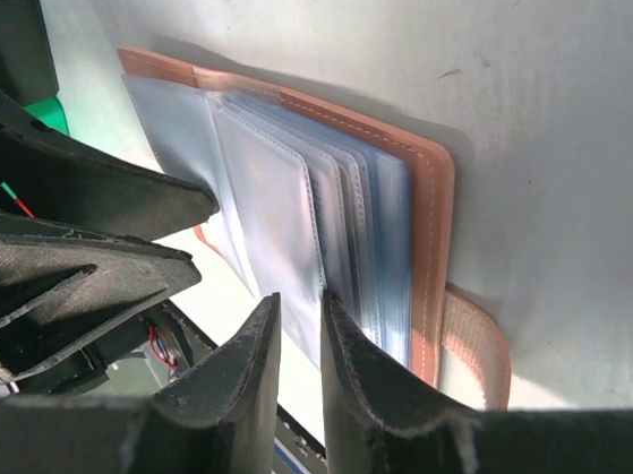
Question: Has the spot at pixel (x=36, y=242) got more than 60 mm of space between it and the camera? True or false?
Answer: True

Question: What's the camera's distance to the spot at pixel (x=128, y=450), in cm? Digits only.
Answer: 3.1

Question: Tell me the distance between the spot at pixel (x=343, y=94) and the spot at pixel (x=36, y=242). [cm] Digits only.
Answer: 11.0

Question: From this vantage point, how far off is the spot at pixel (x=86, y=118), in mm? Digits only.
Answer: 340

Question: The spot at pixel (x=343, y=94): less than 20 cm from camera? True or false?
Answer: True

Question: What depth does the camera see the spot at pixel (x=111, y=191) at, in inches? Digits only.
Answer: 8.2

